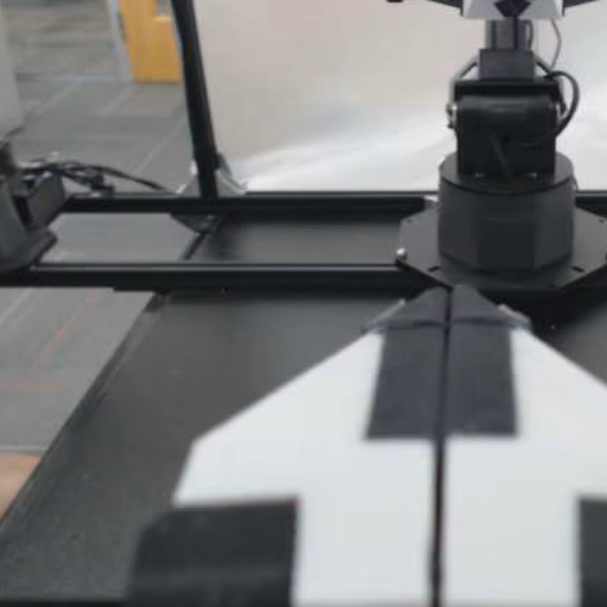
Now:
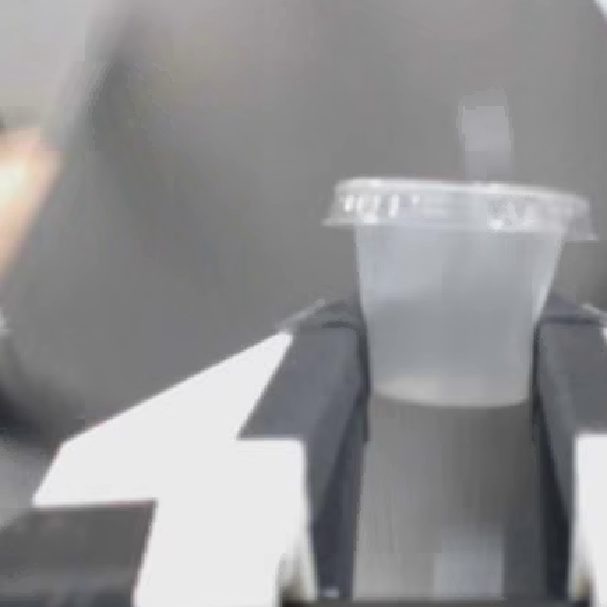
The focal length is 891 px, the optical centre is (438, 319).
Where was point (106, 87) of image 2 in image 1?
[75, 432]
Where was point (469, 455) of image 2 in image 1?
out of view
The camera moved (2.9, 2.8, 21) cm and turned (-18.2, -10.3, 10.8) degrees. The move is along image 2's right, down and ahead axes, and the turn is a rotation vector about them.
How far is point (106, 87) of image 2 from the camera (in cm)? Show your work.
In image 1: (75, 432)
Lens distortion: small
With the camera's turn undone = (75, 432) rotated by (18.2, 10.3, -10.8) degrees = (251, 197)
Parallax in x = 251 - 106 = 145 px
Pixels from centre = 251 - 438 = -187 px
Depth = (focal length * move right - pixels from centre * move ahead) / parallax = (891 * 2.9 - (-187) * 21) / 145 = (2583.9 - (-3927)) / 145 = 6510.9 / 145 = 44.9 cm
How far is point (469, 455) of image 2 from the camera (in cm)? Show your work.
In image 1: out of view, so can't triangulate
Depth by eye ~ 24.2 cm
